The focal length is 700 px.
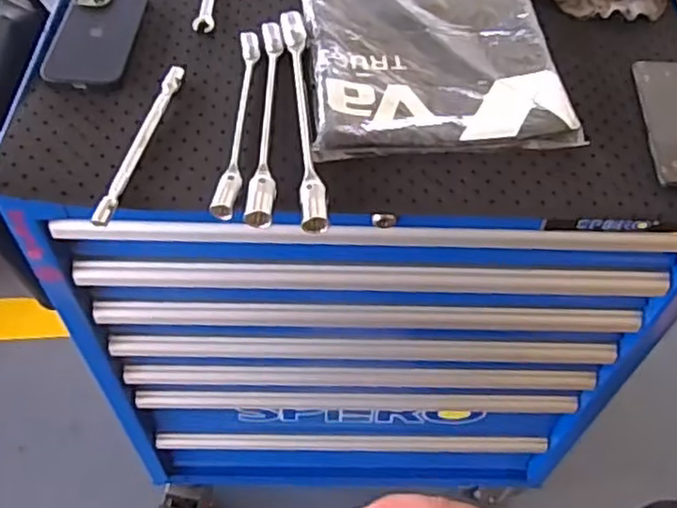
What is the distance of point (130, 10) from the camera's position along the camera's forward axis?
72.1 centimetres

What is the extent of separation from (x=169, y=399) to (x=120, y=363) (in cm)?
11.5

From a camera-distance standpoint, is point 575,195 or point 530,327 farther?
point 530,327

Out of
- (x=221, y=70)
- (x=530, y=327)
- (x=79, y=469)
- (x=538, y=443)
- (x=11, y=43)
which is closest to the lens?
(x=221, y=70)

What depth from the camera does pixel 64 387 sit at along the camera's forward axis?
4.991ft

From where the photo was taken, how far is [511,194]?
0.603 m

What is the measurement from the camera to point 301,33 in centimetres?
69.0

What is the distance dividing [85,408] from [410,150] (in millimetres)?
1150

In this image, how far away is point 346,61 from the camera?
0.672m

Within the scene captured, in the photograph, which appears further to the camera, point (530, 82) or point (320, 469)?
point (320, 469)

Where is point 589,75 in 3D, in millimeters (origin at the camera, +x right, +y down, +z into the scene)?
(253, -180, 693)

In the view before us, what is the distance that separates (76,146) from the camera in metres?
0.614

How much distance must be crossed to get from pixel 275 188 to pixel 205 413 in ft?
1.968

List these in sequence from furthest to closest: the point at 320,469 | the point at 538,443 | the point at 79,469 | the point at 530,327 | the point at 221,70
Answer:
the point at 79,469 → the point at 320,469 → the point at 538,443 → the point at 530,327 → the point at 221,70

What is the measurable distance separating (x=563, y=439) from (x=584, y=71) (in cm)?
61.3

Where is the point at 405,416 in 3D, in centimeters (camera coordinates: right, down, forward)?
(9.9, 23.8, 105.0)

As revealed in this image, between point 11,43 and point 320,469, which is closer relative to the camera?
point 11,43

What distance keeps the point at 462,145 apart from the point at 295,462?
0.825 m

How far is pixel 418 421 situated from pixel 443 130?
56.3cm

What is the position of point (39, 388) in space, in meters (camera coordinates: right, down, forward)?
(-0.631, 0.281, 1.518)

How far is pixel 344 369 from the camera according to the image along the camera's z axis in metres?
0.989

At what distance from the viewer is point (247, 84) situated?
0.657m

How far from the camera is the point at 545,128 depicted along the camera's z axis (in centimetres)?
62.2
